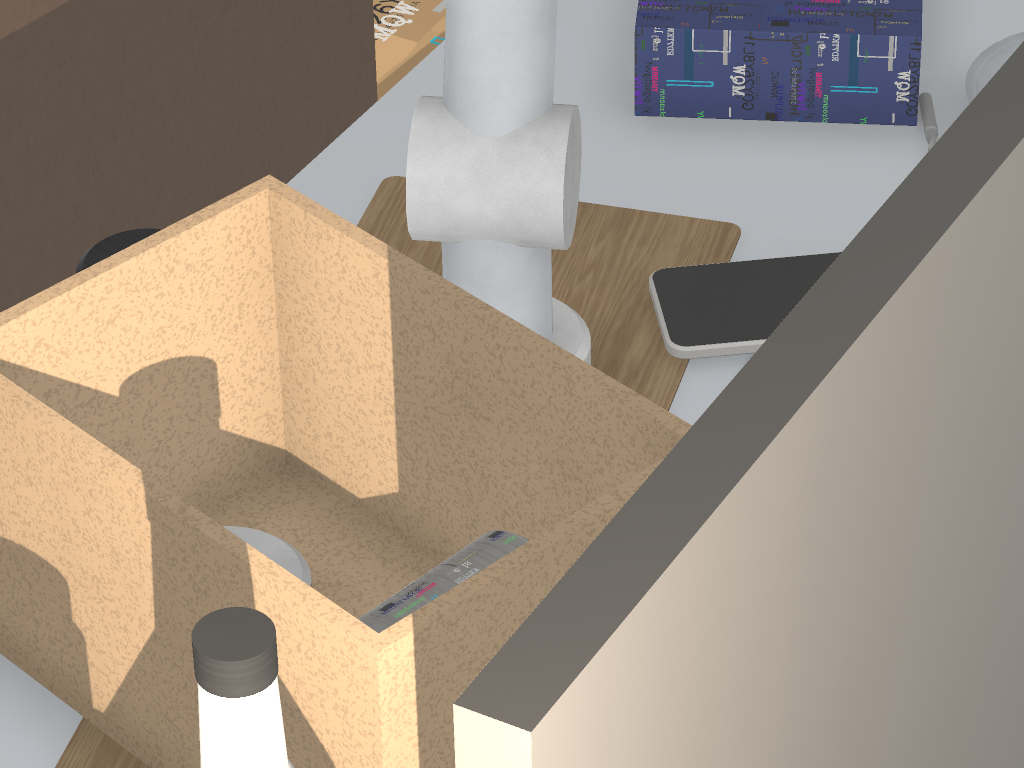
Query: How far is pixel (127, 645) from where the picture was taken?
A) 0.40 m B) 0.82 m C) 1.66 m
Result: C) 1.66 m
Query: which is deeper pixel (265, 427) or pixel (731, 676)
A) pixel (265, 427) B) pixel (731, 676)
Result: A) pixel (265, 427)
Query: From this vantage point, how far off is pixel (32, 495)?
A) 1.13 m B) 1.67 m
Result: B) 1.67 m
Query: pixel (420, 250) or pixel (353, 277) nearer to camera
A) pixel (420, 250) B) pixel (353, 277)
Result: B) pixel (353, 277)
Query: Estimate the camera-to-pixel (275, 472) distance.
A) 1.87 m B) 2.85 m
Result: A) 1.87 m
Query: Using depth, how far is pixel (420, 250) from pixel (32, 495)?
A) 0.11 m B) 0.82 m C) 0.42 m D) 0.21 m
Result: C) 0.42 m
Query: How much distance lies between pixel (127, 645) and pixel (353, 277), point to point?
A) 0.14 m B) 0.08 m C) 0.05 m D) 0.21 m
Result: D) 0.21 m
